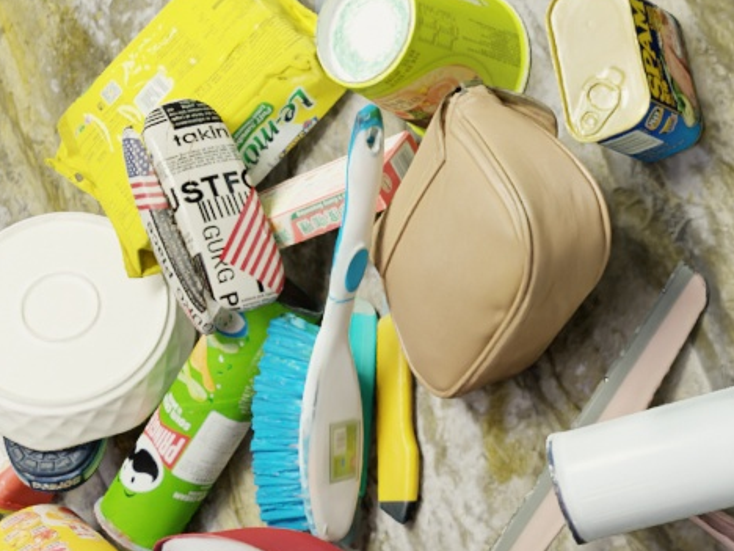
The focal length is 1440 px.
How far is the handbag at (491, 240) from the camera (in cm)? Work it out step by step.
Edges: (475, 84), (475, 390)
Real size across the line of sight ≈ 19.3 cm
Apparent size = 390 - 84 = 306 px
Depth = focal length * real size / apparent size = 1440 * 19.3 / 306 = 90.8 cm
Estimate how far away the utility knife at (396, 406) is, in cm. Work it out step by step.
Edges: (391, 313), (389, 516)
Real size across the line of sight ≈ 14.4 cm
Apparent size = sqrt((391 - 389)^2 + (516 - 313)^2) = 203 px
Depth = focal length * real size / apparent size = 1440 * 14.4 / 203 = 102.1 cm
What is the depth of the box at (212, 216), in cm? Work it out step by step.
Edges: (157, 105), (247, 310)
Real size across the line of sight ≈ 16.0 cm
Apparent size = sqrt((247 - 157)^2 + (310 - 105)^2) = 224 px
Depth = focal length * real size / apparent size = 1440 * 16.0 / 224 = 102.9 cm
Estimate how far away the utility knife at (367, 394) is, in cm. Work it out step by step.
Edges: (365, 302), (354, 550)
Real size across the line of sight ≈ 18.0 cm
Apparent size = sqrt((365 - 354)^2 + (550 - 302)^2) = 248 px
Depth = focal length * real size / apparent size = 1440 * 18.0 / 248 = 104.5 cm
